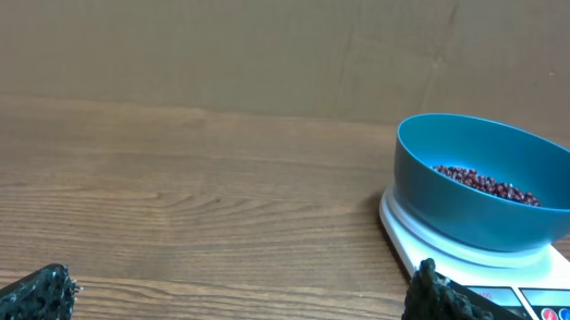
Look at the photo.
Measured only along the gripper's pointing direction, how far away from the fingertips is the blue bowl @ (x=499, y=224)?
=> Close to 150 millimeters.
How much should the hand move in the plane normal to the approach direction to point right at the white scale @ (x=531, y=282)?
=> You'd move 242 millimeters right and 151 millimeters down.
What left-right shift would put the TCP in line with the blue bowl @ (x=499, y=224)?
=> About 196 millimeters right, I think.
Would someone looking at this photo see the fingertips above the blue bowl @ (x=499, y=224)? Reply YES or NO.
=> NO.
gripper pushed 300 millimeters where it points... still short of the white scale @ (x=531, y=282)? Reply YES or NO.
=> NO
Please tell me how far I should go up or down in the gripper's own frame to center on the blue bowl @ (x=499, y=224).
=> It's 91 millimeters down.
